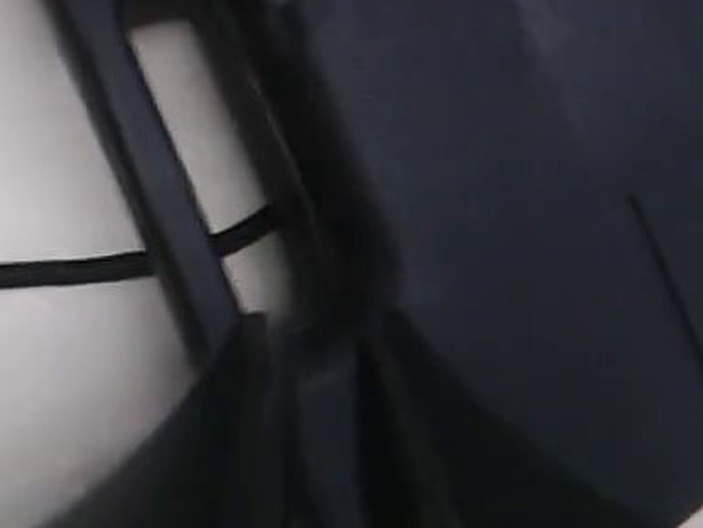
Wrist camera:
- pixel (306, 240) camera distance (cm): 26
- depth gap pixel (122, 223) vs pixel (184, 436) (cm): 17
- lens-to-pixel (586, 109) distance (cm): 23
- depth margin pixel (192, 245) over pixel (197, 471) (cm): 13
- pixel (256, 506) depth (cm): 8
